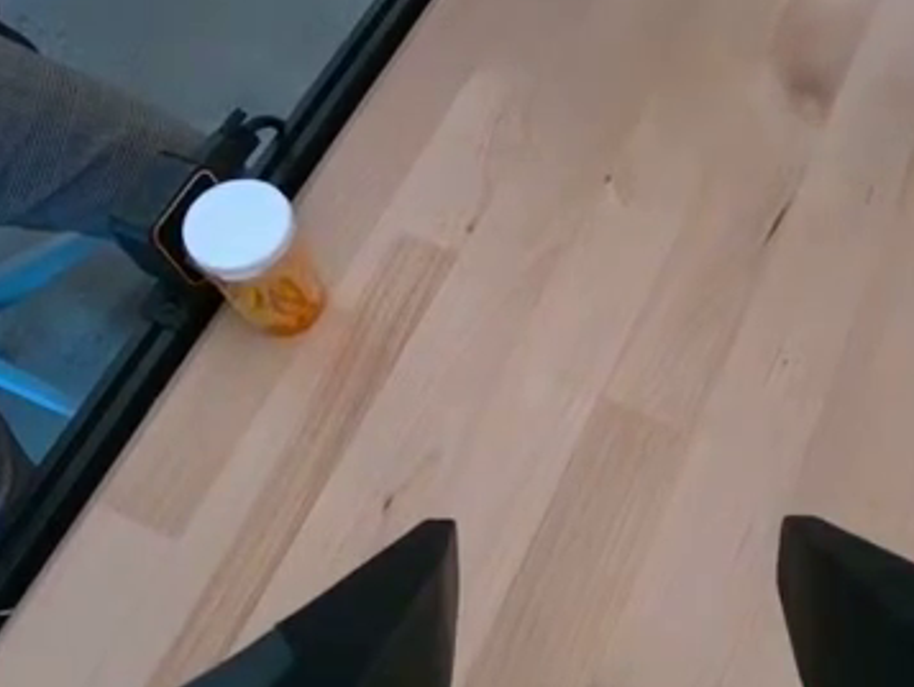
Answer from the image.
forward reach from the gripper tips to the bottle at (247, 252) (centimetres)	24.6
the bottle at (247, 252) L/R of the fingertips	left
